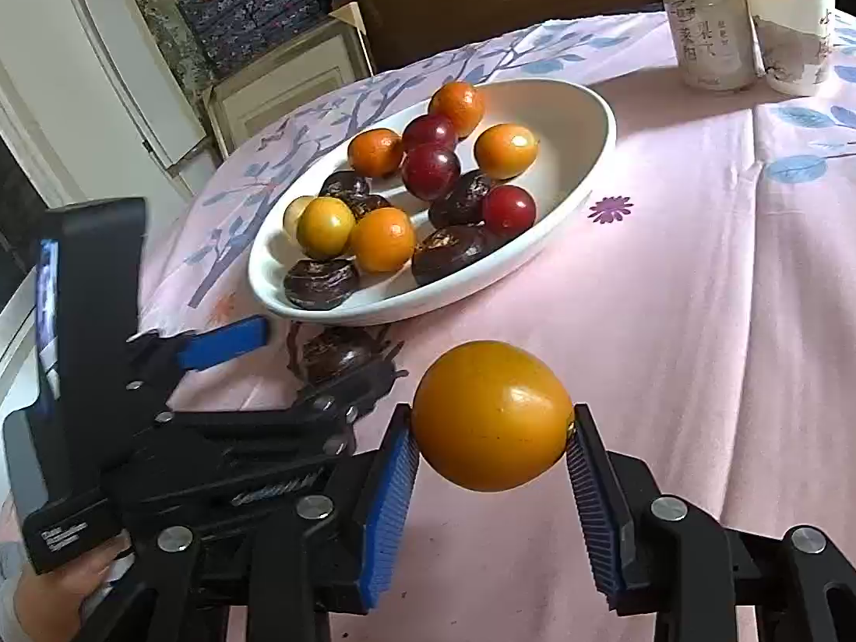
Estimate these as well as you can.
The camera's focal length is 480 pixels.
From the middle of the image, which direction, left or right, should a sideways sweep go so that it reaches the border having never met the white plate located at [570, 118]? left
If the two objects were actually the same size, which would look bigger in the image, the orange fruit located at [492, 414] or the small red tomato located at [510, 210]? the orange fruit
Which is safer from a crop that removes the top part of the photo, the small red tomato located at [510, 210] or the orange fruit located at [492, 414]? the orange fruit
To touch the orange fruit located at [492, 414], would the camera have to travel farther than the small red tomato located at [510, 210] is from it? no
